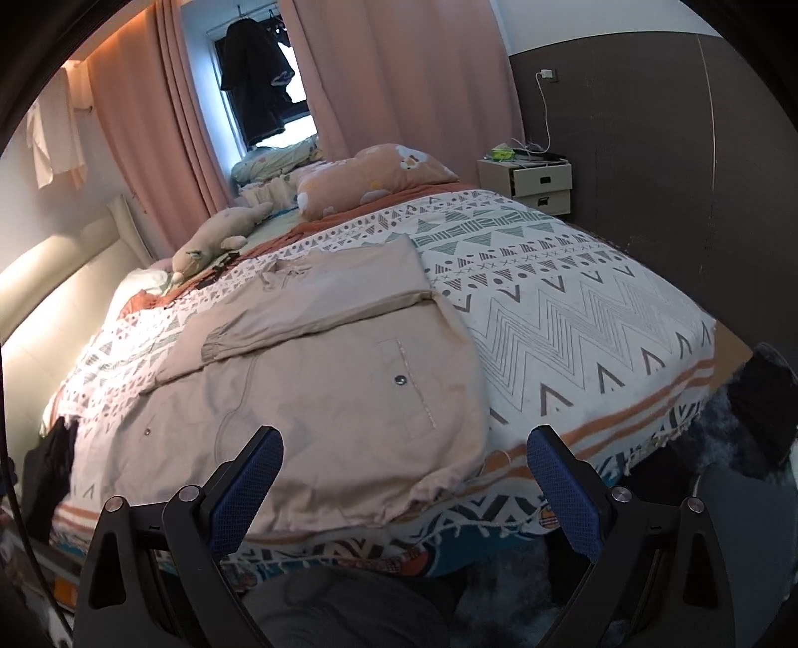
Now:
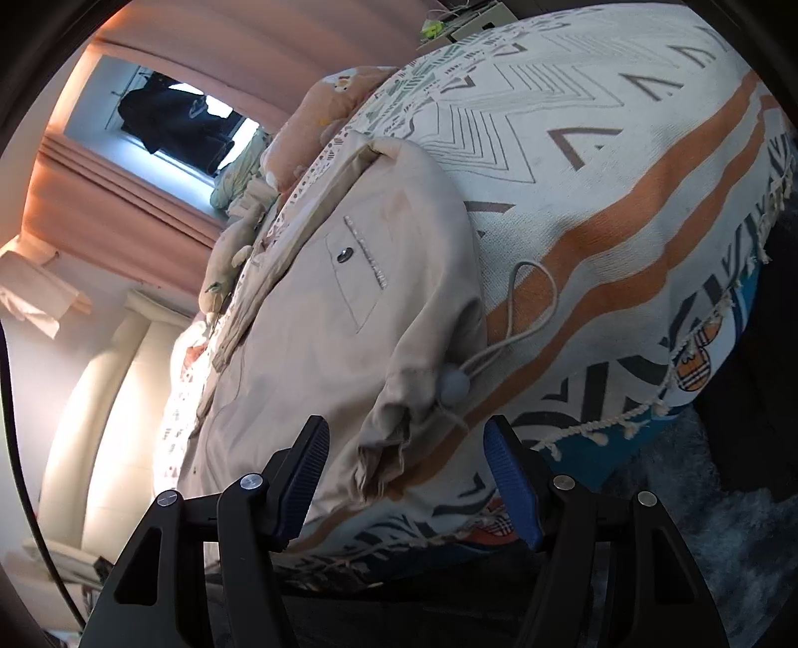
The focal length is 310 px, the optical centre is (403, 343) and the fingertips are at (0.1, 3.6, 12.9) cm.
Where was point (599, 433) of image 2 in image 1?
[486, 529]
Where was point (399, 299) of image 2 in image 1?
[442, 441]
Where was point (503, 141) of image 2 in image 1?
[517, 372]
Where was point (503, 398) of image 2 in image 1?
[459, 496]
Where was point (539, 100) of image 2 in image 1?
[548, 356]
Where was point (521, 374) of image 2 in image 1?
[470, 489]
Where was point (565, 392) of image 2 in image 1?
[481, 502]
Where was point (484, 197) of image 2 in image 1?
[497, 408]
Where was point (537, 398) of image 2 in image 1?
[468, 500]
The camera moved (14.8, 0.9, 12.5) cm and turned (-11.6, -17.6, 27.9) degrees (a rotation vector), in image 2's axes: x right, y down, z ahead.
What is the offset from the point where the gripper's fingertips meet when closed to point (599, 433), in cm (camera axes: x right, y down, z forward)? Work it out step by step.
In image 1: (486, 529)
Lens distortion: too large to triangulate
Depth ≈ 18.0 cm
Right of the camera ≈ 13.9 cm
Down from the camera ≈ 6.4 cm
Offset = (right, down, depth) - fingertips = (13.9, 6.4, 18.0) - (0.1, 3.6, 12.9) = (13.8, 2.8, 5.1) cm
If I closed now, would that point be between the fingertips? no
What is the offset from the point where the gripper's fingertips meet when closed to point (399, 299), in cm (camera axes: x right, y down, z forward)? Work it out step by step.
In image 1: (442, 441)
Lens distortion: small
Without the rotation = (442, 441) rotated by (11.6, 17.6, -27.9) degrees = (570, 329)
Parallax in x = 570 - 399 = 171 px
Pixels from centre = 570 - 403 = 167 px
Depth = (focal length · move right - pixels from centre · move ahead) / parallax = (310 · 14.8 - 167 · 12.5) / 171 = (4588 - 2087.5) / 171 = 2500.5 / 171 = 14.6 cm
Right of the camera = (x - centre x) · depth / focal length = (399 - 403) · 14.6 / 310 = -0.2 cm
Down from the camera = (y - centre y) · depth / focal length = (299 - 343) · 14.6 / 310 = -2.1 cm
Offset = (right, down, depth) - fingertips = (-0.2, -2.1, 14.6) - (0.1, 3.6, 12.9) = (-0.3, -5.7, 1.7) cm
If I closed now, would that point be between the fingertips? no
